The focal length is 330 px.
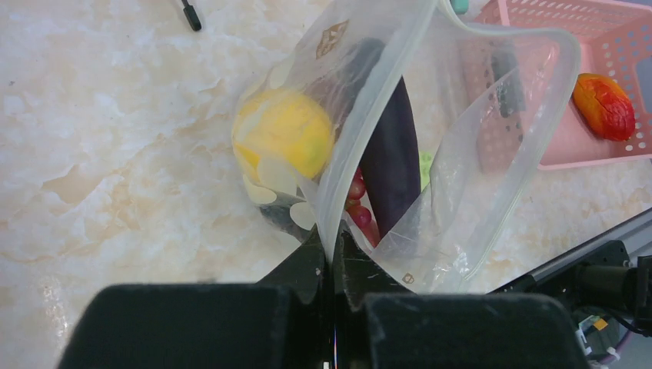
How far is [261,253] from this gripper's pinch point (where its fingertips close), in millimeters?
191

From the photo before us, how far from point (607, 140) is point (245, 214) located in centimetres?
55.3

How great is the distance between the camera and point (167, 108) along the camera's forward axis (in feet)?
1.02

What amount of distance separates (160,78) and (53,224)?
155 mm

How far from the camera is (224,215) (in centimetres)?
31.5

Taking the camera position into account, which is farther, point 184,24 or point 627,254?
point 627,254

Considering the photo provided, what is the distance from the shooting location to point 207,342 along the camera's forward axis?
3.1 cm

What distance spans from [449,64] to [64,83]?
1.369ft

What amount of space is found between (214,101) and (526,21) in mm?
411

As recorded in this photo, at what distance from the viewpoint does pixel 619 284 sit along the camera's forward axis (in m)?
0.39

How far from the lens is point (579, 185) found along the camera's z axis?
1.583ft

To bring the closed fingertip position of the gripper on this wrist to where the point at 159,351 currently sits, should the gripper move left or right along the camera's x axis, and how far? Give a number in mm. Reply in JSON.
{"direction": "left", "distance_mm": 16}

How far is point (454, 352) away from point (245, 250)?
1.002 feet

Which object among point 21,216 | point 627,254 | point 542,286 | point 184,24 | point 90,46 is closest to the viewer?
point 21,216

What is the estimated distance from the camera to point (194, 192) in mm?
309

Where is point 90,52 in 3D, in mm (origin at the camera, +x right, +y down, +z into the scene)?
(-217, -119, 295)

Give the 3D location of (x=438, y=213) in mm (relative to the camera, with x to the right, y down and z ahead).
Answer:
(60, 16, 187)

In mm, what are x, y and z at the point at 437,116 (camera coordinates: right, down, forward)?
(131, -85, 413)

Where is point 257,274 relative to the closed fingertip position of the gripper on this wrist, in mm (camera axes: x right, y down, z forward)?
(-70, 67, 168)

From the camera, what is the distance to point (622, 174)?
51.9 cm

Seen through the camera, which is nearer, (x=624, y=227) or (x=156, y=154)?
(x=156, y=154)

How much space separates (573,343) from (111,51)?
1.235ft

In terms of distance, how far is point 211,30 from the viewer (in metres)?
0.33

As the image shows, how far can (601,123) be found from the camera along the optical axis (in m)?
0.47

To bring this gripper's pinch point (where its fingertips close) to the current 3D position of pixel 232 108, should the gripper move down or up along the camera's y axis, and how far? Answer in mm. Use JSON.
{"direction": "up", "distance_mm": 95}

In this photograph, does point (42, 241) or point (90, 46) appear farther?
point (90, 46)

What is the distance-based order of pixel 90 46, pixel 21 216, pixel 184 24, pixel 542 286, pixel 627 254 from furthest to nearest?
pixel 627 254 > pixel 542 286 > pixel 184 24 > pixel 90 46 > pixel 21 216
